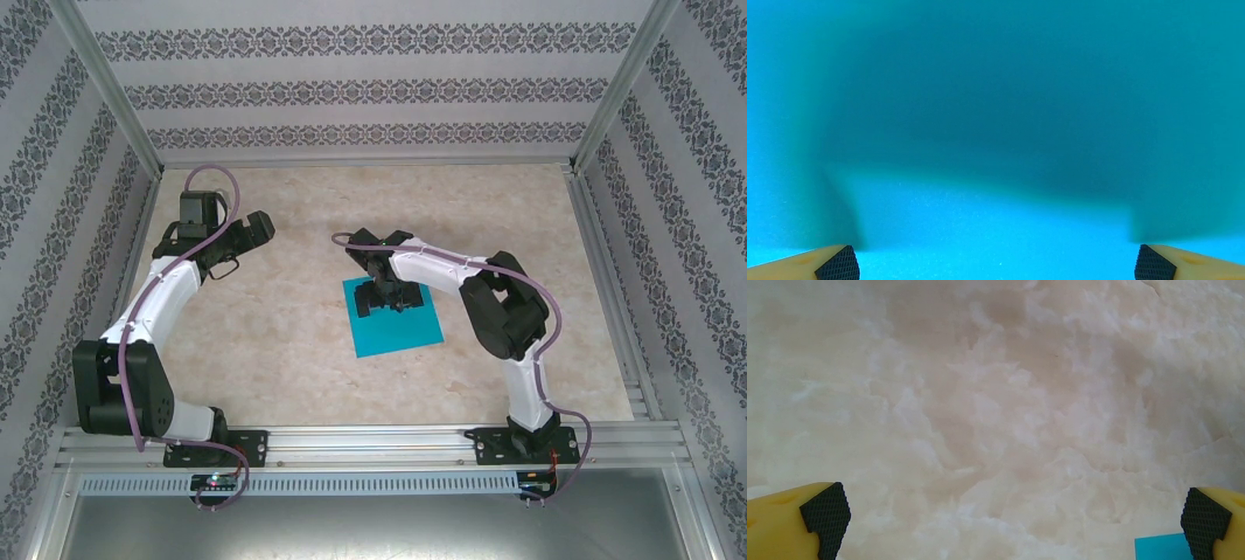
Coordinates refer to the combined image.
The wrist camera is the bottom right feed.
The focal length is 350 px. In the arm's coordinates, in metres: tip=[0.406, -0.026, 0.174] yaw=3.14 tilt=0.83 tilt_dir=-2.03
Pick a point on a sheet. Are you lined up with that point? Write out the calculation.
Sheet: at (1163, 559)
Spot straight below the gripper: (913, 483)
Error right in the picture ≈ 0.216 m
Error up in the picture ≈ -0.066 m
Picture right, in the arm's axes = (cos(yaw), sin(yaw)) = (cos(3.14), sin(3.14)) = (-1.000, 0.002)
Picture up, in the arm's axes = (-sin(yaw), cos(yaw)) = (-0.002, -1.000)
Move = error right × picture right + error up × picture up = 0.216 × (-1.000, 0.002) + (-0.066) × (-0.002, -1.000) = (-0.216, 0.066) m
New position = tip + move = (0.406, -0.026) + (-0.216, 0.066) = (0.190, 0.040) m
Distance to move = √((-0.216)² + 0.066²) = 0.226 m
Lined up (within 0.02 m)? 0.226 ≥ 0.02, so no
